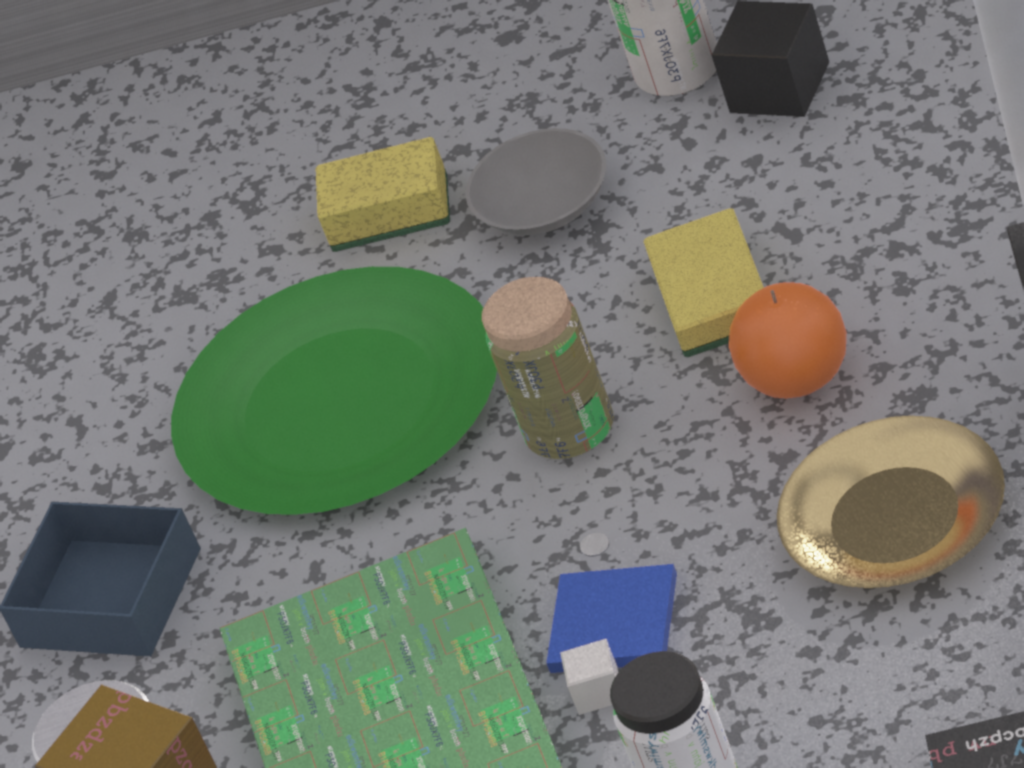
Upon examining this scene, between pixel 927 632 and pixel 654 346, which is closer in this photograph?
pixel 927 632

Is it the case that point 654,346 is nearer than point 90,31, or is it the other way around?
point 654,346

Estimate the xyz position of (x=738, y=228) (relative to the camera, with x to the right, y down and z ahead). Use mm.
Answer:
(156, -107, 2945)

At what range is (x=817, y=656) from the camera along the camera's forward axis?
8.817 feet

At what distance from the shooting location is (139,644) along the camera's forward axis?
284.2 centimetres

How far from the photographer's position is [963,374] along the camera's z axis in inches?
111.31

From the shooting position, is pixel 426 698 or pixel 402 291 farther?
pixel 402 291

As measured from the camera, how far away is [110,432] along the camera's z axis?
301.7 centimetres

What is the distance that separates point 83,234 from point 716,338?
21.28 inches

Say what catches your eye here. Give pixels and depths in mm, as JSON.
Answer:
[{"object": "cube", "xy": [590, 675], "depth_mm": 2687}, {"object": "sponge", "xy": [703, 278], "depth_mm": 2919}]

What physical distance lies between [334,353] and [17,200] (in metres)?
0.355

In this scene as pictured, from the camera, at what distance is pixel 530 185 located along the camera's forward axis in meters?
3.074

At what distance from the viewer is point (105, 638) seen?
9.346 feet

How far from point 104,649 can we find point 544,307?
0.375 meters

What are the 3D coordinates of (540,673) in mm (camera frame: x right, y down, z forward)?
(18, 185, 2742)

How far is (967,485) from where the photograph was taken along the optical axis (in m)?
2.744

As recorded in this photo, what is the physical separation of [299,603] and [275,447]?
0.572ft

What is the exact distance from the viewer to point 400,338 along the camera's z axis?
2997mm
